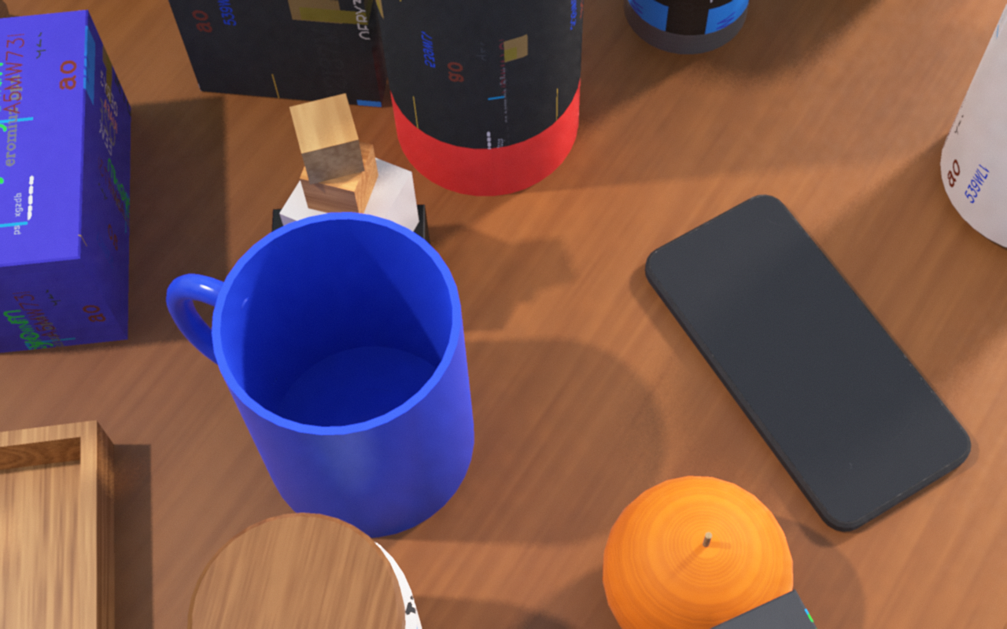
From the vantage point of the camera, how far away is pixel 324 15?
636 mm

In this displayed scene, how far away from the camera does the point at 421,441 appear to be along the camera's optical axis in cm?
53.0

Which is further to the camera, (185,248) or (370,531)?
(185,248)

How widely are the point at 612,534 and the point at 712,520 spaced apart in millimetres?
42

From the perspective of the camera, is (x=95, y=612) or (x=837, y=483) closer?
(x=95, y=612)

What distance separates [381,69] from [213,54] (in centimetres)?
7.9

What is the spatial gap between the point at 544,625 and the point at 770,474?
4.54 inches

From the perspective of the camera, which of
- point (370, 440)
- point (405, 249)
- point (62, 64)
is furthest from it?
point (62, 64)

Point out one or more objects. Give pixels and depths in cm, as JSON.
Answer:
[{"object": "cube", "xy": [327, 138], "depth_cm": 54.1}]

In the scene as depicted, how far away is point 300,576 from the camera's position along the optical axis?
1.571 ft

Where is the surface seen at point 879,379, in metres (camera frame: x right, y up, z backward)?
(0.161, -0.028, -0.615)

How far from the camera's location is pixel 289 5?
0.633 meters

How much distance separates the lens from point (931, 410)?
0.608 metres

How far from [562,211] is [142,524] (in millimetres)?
233

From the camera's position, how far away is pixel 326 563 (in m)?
0.481

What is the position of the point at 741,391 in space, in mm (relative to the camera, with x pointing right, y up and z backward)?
(102, -33, -614)

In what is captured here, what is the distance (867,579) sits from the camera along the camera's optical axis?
0.584 metres

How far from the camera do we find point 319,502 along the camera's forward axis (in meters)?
0.564
